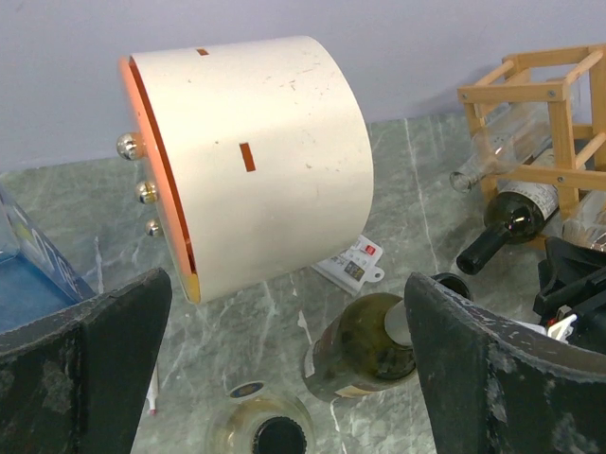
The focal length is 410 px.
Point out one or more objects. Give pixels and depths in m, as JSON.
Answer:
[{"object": "white cylindrical drum", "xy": [262, 151], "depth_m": 0.312}, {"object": "rack", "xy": [584, 161], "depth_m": 0.492}]

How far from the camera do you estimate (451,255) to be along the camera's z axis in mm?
584

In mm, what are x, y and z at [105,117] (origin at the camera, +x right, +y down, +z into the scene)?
(-247, -137, 510)

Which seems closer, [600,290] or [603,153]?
[600,290]

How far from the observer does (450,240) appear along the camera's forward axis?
596 millimetres

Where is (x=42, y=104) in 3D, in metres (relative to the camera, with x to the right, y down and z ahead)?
(-0.300, -0.141, 0.466)

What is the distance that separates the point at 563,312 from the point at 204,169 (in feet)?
1.092

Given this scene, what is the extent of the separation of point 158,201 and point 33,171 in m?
0.307

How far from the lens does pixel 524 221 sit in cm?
51.4

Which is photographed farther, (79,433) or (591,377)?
(79,433)

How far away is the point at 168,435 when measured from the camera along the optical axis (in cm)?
42.2

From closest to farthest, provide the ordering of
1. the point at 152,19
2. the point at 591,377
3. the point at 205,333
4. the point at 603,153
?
the point at 591,377 → the point at 152,19 → the point at 205,333 → the point at 603,153

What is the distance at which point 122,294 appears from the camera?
0.112m

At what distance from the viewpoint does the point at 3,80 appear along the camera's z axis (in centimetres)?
43.0

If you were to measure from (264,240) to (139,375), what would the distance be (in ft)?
0.718

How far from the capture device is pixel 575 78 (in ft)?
1.452

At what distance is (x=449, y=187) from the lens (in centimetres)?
64.2

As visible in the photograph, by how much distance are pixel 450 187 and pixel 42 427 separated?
2.098 ft
